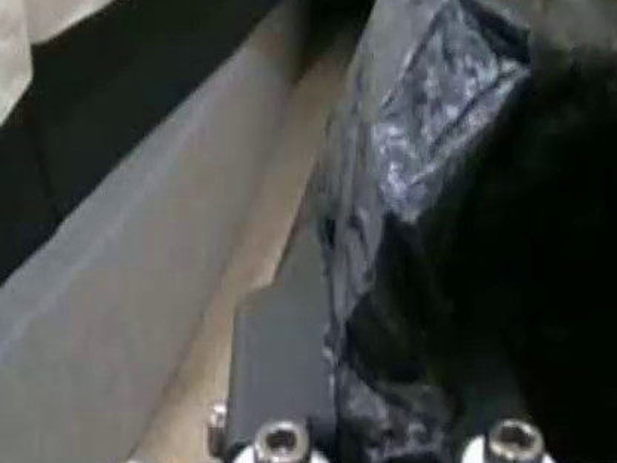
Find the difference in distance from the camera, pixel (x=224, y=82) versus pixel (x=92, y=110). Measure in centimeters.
about 21.6 centimetres

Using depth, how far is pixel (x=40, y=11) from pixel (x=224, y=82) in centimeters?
about 34.0 centimetres

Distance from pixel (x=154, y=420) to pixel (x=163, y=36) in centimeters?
about 28.6 centimetres

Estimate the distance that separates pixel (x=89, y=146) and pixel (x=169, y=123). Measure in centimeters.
about 13.1 centimetres

